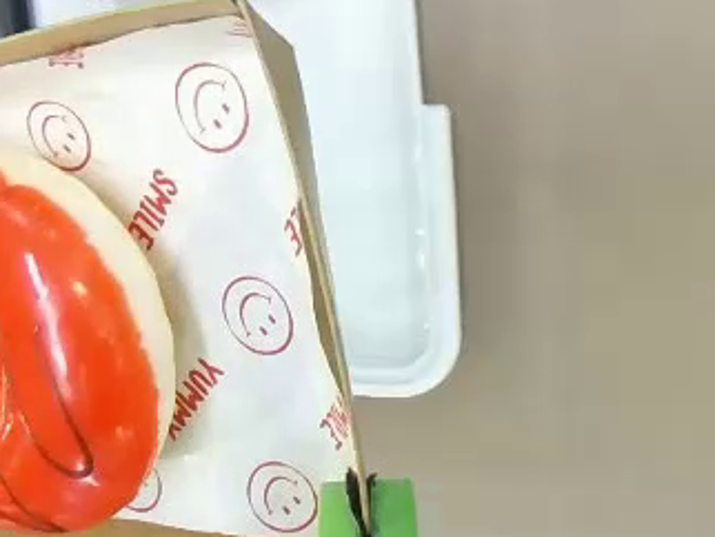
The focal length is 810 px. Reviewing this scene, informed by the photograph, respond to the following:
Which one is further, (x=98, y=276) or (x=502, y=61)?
(x=502, y=61)

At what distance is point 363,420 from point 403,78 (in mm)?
235

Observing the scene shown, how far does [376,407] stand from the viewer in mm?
540

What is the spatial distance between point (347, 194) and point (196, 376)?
31.6 cm

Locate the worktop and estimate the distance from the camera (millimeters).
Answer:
(636, 80), 424 millimeters

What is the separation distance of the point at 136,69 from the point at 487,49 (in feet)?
1.055

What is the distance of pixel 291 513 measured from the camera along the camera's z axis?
0.589ft

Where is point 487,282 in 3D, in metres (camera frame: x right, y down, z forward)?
(0.080, 0.009, 0.488)

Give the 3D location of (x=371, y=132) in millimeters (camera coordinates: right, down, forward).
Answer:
(9, -79, 463)

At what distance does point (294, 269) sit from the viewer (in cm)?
15.6

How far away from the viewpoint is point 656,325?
1.541ft

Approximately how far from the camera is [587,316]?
479mm

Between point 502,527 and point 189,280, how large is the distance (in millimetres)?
449

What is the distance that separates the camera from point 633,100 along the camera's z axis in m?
0.428

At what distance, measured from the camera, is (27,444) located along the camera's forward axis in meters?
0.146

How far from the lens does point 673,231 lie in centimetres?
44.7

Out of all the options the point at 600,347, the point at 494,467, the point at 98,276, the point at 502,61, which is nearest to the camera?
the point at 98,276

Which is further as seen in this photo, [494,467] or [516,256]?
[494,467]
